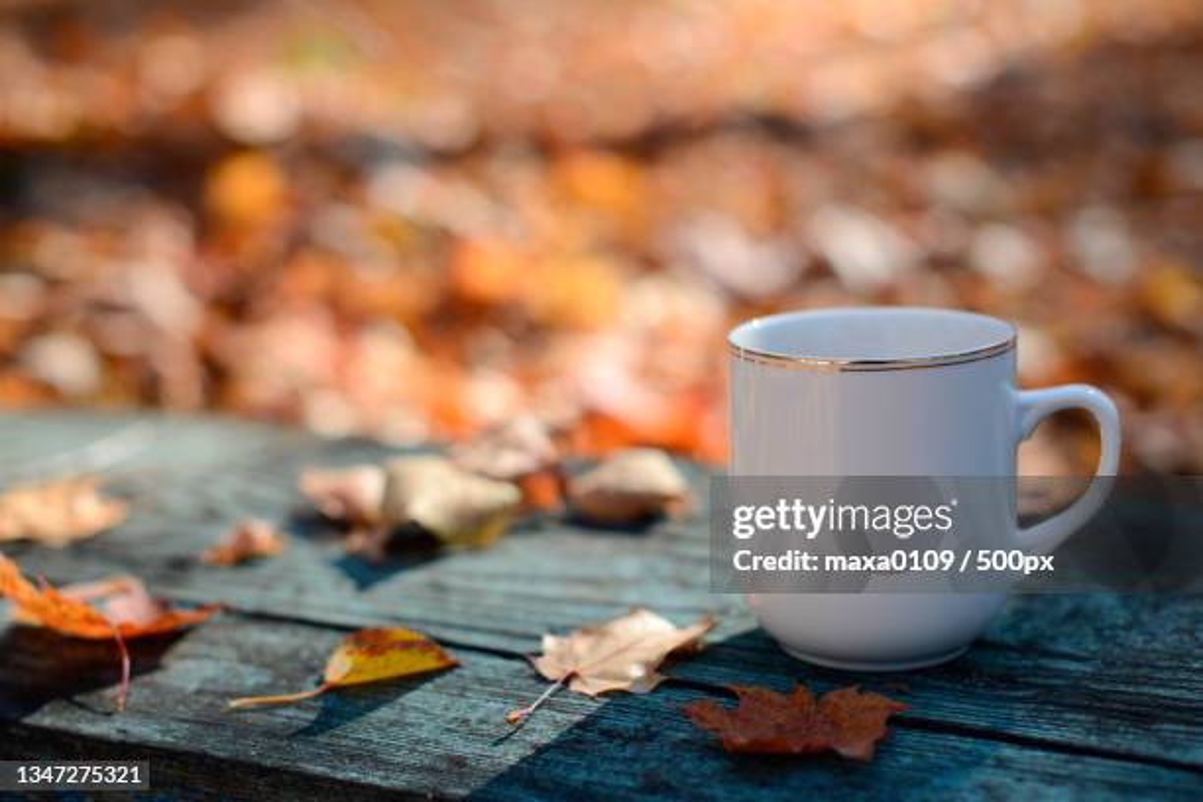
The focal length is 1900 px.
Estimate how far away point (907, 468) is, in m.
0.53
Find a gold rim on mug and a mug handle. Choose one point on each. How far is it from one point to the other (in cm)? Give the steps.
Gold rim on mug: pixel (869, 362), depth ≈ 52.1 cm
Mug handle: pixel (1107, 457), depth ≈ 55.4 cm
Difference across the image ≈ 7.9 cm
Depth difference = 55.4 - 52.1 = 3.3 cm
Straight-line distance = sqrt(difference across the image^2 + depth difference^2) = sqrt(7.9^2 + 3.3^2) = 8.6 cm
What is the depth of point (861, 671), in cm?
55.1
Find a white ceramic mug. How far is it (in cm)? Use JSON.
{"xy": [891, 433], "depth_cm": 52.7}
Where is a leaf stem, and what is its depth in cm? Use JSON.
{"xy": [124, 669], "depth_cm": 58.0}
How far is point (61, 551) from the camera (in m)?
0.69
